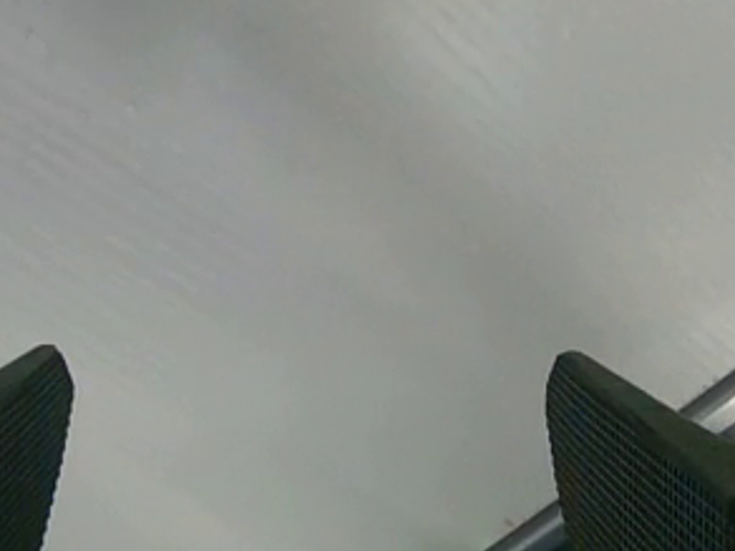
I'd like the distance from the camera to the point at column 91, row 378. 28.9 cm
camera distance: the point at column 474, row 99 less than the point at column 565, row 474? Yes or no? no
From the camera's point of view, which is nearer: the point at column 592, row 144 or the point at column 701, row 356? the point at column 592, row 144
